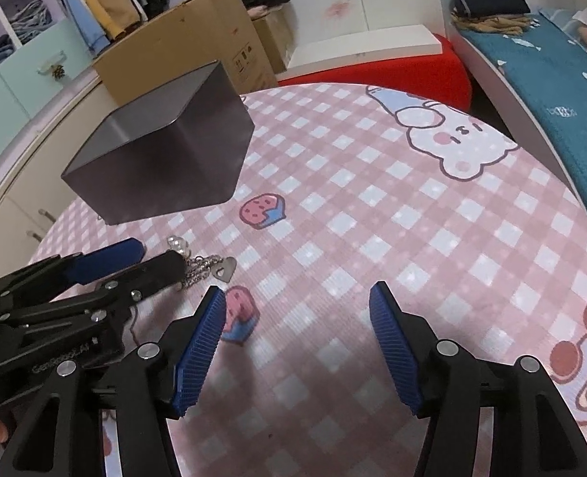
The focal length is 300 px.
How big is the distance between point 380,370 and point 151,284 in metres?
0.11

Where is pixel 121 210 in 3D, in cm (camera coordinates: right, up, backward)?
(-14.3, 2.1, -21.8)

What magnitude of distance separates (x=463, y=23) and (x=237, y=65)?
36.32 inches

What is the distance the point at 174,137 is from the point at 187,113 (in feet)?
0.05

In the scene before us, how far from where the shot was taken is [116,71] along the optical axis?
27.73 inches

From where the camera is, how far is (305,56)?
3.639 ft

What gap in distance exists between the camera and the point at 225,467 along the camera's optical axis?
10.0 cm

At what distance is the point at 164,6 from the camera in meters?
0.96

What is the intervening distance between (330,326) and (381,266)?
36mm

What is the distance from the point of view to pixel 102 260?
0.17 meters

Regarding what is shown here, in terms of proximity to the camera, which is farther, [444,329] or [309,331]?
[309,331]

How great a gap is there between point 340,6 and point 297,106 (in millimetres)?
1257

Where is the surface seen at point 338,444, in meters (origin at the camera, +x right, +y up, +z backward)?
(0.017, -0.081, -0.095)

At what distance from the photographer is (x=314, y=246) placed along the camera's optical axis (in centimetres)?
15.3

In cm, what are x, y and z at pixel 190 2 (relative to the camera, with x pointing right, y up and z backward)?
(-26.3, 58.6, -53.9)

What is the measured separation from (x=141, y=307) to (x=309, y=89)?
9.07 inches

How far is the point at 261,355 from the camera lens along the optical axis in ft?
0.42

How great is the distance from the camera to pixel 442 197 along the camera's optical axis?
14.2 centimetres

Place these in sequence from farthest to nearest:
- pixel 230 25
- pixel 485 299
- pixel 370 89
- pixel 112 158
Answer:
pixel 230 25 > pixel 370 89 > pixel 112 158 > pixel 485 299

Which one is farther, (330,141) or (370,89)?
(370,89)

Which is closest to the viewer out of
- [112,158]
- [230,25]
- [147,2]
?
[112,158]

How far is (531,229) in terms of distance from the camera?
0.368 ft

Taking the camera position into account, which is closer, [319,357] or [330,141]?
[319,357]
